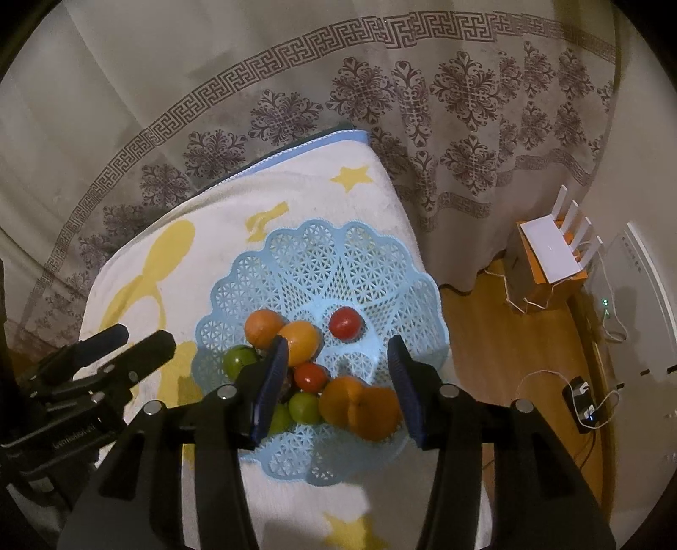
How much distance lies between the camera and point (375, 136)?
465mm

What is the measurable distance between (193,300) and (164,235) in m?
0.23

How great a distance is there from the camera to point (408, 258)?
0.19 m

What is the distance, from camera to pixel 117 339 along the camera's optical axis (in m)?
0.15

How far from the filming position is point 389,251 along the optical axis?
20.4 cm

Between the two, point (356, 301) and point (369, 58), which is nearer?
point (356, 301)

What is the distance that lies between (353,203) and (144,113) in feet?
1.40

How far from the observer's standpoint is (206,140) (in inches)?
15.84

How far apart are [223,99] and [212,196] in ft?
0.59

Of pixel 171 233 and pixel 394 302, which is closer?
pixel 394 302

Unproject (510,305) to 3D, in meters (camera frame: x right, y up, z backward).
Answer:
(0.639, -0.104, -0.798)

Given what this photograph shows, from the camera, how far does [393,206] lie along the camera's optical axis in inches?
11.29

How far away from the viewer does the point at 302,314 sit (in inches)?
9.95

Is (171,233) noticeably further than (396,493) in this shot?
Yes

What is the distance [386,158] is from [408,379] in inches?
20.20

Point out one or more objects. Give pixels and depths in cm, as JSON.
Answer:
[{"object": "blue lattice basket", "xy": [338, 262], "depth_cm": 24.3}, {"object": "red tomato", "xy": [345, 322], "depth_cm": 21.6}]

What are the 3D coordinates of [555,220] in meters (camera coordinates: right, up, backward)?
(0.727, 0.189, -0.619)

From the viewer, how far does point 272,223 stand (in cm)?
31.6
